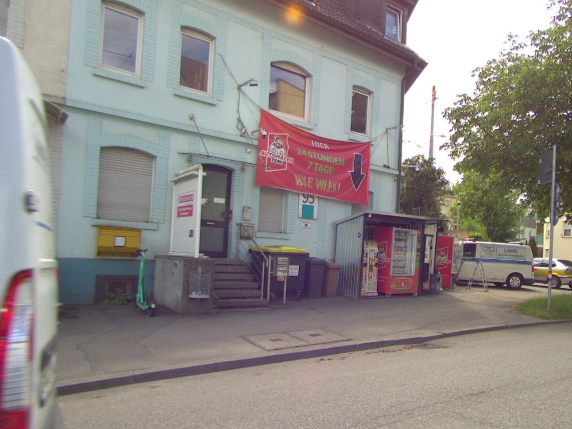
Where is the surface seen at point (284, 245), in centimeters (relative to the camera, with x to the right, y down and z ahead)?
(-2, 76, 1078)

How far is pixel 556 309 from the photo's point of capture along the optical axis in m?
10.4

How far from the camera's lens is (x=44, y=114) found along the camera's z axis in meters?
1.82

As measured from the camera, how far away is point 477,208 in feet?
119

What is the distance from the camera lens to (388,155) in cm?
1441

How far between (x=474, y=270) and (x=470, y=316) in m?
9.37

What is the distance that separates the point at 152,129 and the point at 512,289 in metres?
17.8

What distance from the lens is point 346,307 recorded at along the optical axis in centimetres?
1014

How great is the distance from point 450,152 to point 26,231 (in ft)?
49.2

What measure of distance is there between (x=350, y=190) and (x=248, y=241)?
3651 mm

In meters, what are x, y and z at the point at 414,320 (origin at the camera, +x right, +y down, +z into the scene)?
(2.73, 2.16, 8.94)

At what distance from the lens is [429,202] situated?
2242cm

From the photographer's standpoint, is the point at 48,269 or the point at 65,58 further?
the point at 65,58

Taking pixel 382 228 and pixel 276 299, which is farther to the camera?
pixel 382 228

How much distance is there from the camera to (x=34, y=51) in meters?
1.88

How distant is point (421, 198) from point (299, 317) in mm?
15313

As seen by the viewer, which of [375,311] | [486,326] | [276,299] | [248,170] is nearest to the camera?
[486,326]

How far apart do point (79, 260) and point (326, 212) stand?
449 inches

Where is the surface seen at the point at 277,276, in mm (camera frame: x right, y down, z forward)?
(-185, 1449, 10668)

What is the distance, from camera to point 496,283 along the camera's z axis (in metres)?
19.7

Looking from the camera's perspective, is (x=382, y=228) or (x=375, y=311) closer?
(x=375, y=311)

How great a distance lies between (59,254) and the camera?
1.76 m

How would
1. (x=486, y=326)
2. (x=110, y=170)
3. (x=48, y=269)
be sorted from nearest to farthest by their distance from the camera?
(x=48, y=269), (x=110, y=170), (x=486, y=326)
